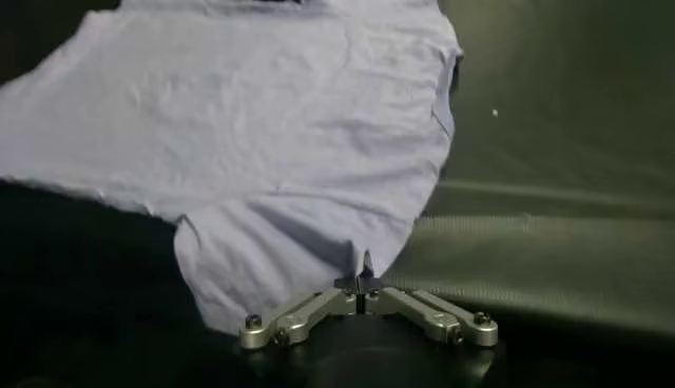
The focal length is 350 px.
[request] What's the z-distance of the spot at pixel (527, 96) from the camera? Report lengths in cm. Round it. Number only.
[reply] 36
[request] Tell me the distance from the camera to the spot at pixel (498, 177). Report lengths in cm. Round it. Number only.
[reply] 30
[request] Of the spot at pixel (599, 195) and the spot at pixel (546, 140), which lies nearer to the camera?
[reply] spot at pixel (599, 195)
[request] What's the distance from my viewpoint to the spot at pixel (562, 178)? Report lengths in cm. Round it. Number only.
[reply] 29
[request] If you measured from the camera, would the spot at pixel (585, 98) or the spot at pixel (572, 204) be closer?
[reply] spot at pixel (572, 204)
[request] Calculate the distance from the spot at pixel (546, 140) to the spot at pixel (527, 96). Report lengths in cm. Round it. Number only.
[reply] 7
